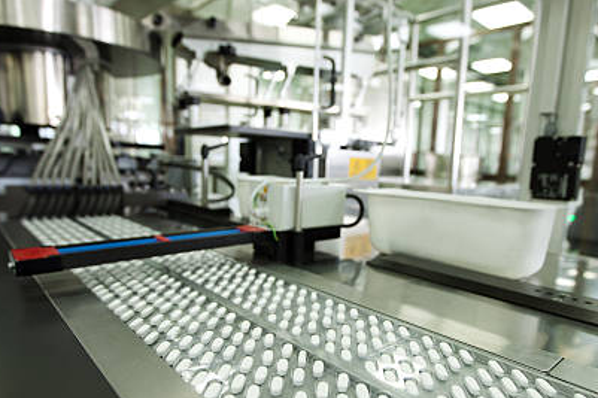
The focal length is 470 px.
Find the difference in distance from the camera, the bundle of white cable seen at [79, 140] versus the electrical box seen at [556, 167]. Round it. about 0.21 m
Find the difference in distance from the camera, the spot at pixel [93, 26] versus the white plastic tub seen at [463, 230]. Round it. about 0.32 m
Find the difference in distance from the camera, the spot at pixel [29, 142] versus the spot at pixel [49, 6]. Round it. about 0.17 m
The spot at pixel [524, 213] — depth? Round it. about 0.62 m
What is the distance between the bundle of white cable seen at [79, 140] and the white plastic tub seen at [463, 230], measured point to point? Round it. about 0.92 m
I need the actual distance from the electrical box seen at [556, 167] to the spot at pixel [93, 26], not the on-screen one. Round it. about 1.01 m
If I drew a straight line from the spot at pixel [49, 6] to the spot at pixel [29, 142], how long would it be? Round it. about 0.33 m
